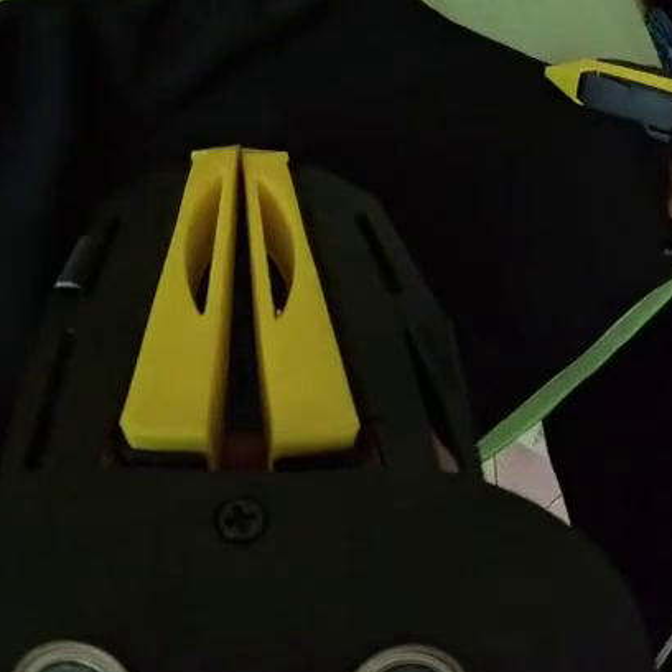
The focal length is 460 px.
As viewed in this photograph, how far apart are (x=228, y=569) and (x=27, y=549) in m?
0.03

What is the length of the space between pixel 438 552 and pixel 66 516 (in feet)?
0.15

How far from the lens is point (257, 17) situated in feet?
0.81

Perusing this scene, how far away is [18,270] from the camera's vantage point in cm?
18.5

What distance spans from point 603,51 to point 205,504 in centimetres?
85.9

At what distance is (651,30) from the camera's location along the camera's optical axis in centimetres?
76.1

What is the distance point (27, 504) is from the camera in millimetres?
53

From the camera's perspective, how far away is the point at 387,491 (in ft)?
0.21

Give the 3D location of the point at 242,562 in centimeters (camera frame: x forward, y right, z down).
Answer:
(5.5, -1.0, 2.9)

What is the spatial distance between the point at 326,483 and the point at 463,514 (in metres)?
0.02

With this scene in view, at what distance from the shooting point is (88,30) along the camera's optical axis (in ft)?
0.62

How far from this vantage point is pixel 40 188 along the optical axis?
0.19m

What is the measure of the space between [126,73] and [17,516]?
9.42 inches

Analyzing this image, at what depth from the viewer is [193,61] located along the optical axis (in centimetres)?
22.7

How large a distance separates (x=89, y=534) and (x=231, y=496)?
1.9cm

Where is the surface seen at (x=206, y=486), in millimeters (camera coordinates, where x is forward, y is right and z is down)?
(60, -16, 20)

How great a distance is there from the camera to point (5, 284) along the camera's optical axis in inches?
7.26

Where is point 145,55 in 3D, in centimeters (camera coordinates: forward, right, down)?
(21.1, -10.6, -15.4)
